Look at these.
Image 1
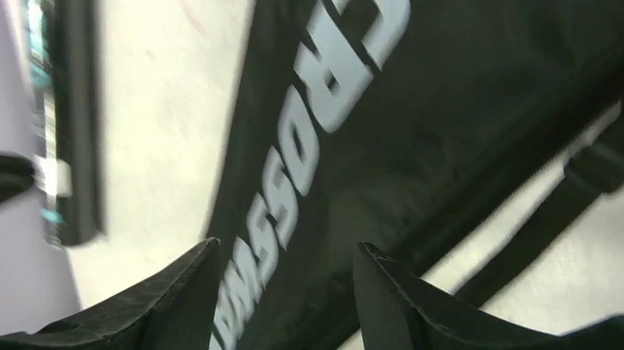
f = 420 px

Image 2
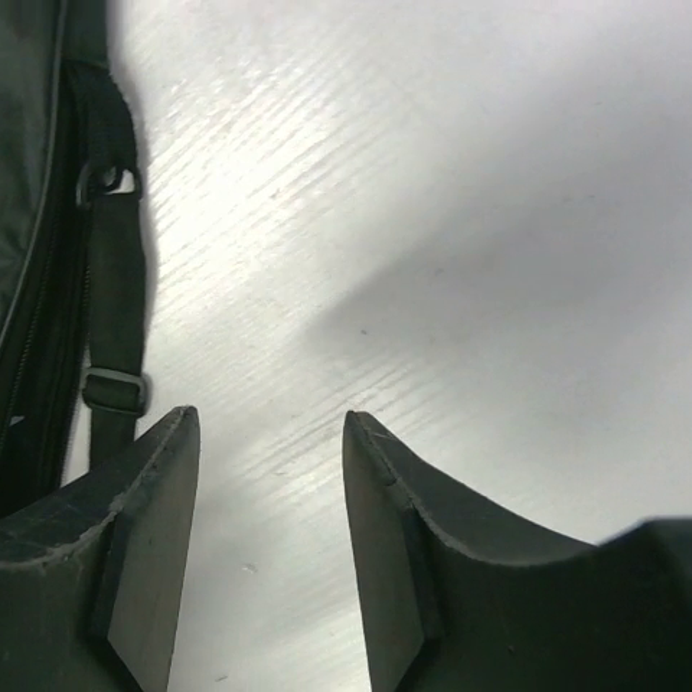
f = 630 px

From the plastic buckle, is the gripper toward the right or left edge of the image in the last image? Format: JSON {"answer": "right"}
